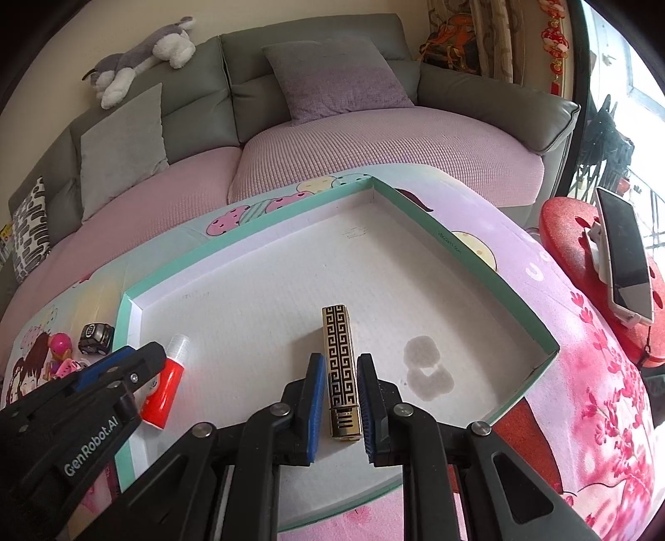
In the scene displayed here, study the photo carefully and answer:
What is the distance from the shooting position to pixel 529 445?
0.10 m

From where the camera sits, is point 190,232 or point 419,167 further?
point 419,167

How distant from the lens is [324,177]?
0.33 metres

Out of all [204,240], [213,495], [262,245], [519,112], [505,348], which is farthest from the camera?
[519,112]

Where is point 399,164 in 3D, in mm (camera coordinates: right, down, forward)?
(95, -197, 346)

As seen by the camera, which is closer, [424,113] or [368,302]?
[368,302]

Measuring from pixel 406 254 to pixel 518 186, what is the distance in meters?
0.54

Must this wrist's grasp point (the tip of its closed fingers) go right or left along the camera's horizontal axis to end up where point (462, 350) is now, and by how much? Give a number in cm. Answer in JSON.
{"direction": "right", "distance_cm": 7.9}

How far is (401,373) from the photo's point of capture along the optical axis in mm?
147

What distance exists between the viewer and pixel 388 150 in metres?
0.41

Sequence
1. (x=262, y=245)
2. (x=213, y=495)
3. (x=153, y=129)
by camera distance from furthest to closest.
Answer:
1. (x=153, y=129)
2. (x=262, y=245)
3. (x=213, y=495)

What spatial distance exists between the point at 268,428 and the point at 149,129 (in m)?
0.94

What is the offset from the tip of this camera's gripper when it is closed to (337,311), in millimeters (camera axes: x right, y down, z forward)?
(-1, -26, 27)

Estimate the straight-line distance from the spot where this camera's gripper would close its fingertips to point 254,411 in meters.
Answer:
0.07

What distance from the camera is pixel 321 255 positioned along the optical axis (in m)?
0.22

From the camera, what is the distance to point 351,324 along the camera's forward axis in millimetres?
173

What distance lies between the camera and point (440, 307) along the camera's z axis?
0.558 feet

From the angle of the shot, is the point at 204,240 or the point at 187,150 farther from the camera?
the point at 187,150

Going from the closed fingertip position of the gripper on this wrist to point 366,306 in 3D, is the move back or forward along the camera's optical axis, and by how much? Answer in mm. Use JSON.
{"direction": "forward", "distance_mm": 51}

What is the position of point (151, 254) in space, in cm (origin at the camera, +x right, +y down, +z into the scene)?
(-25.7, -5.5, 28.4)

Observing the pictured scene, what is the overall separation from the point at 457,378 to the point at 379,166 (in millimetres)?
313

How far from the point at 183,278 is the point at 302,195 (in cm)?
17.3

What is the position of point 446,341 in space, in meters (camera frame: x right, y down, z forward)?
(0.071, 0.030, 0.154)

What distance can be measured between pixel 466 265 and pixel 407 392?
10.1cm

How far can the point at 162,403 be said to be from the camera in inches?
5.25

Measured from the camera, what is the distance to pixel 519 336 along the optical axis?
0.14 meters

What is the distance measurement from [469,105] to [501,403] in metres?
0.88
